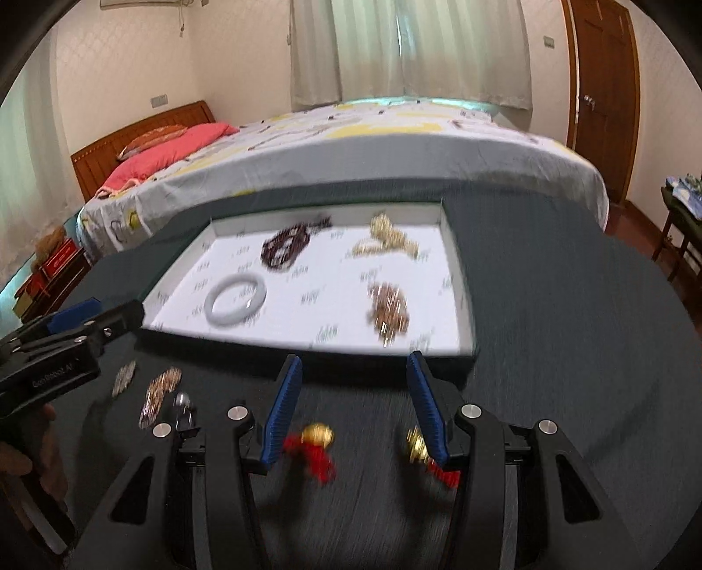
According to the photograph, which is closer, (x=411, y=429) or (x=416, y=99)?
(x=411, y=429)

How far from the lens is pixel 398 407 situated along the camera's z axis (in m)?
0.161

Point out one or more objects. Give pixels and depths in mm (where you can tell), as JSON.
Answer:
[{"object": "door", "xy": [606, 88]}, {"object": "dark cloth", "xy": [571, 329], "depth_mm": 177}]

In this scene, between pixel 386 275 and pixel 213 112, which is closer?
pixel 386 275

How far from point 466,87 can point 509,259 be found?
5.521 feet

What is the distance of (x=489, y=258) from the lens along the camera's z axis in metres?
0.262

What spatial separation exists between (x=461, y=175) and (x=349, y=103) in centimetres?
150.3

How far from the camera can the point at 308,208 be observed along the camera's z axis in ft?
1.057

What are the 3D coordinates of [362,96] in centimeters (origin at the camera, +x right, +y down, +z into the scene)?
(4.9, -131.1, 143.8)

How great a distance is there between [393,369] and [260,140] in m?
0.876

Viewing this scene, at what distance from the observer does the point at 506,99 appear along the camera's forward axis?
1.209 metres

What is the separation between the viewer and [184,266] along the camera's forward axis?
0.303 metres

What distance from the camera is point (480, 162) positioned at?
1.404 ft

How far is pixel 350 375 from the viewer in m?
0.177

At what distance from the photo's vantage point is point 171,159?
0.976m

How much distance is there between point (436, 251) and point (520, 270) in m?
0.094

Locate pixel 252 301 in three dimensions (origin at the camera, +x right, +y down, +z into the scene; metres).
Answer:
(-0.096, 0.007, 0.239)

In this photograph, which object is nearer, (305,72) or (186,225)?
(186,225)
